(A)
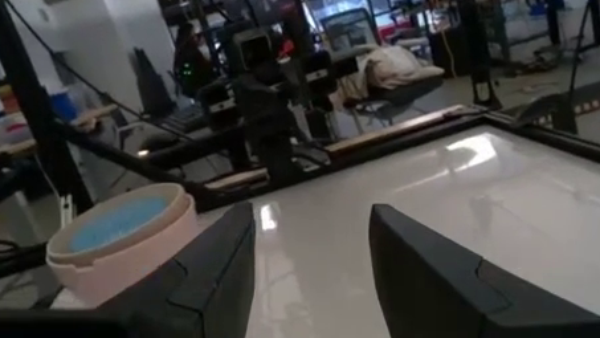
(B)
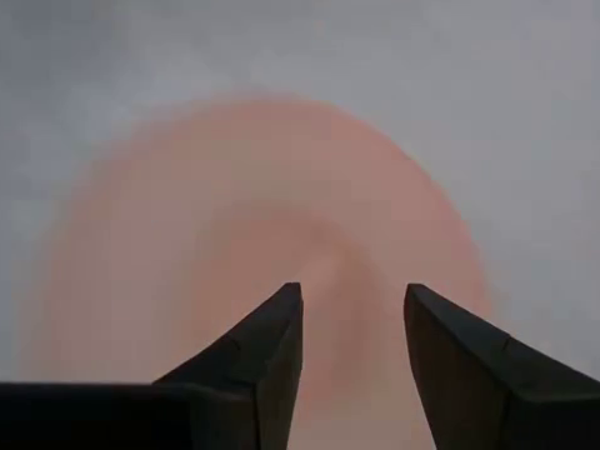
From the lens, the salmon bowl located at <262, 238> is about 21.2 centimetres away.
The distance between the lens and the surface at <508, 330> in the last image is 19.1 centimetres.
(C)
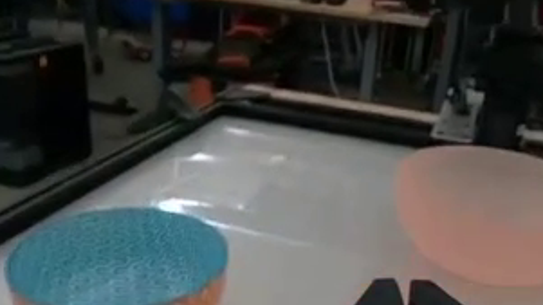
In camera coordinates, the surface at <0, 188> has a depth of 259.6 centimetres.
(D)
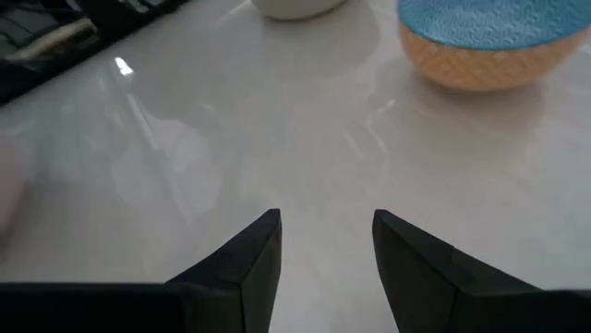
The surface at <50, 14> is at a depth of 49.7 centimetres.
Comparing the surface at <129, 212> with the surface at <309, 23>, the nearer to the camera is the surface at <129, 212>.
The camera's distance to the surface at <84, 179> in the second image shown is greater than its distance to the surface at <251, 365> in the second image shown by 16.6 centimetres.
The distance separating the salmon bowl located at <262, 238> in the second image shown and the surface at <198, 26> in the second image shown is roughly 12.1 centimetres.
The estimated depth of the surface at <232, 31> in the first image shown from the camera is 59.3 centimetres.
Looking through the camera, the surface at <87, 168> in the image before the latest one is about 58.2 centimetres away.
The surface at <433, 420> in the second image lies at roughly 8.5 centimetres from the camera.
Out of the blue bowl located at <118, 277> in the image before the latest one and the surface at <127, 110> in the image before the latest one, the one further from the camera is the surface at <127, 110> in the image before the latest one.
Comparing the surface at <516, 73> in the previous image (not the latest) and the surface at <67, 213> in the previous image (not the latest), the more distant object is the surface at <516, 73> in the previous image (not the latest).
